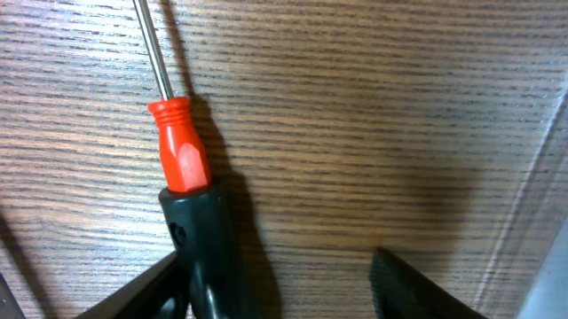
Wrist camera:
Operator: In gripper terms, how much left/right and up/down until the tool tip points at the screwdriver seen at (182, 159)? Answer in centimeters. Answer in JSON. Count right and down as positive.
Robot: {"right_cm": -2.5, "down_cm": -4.0}
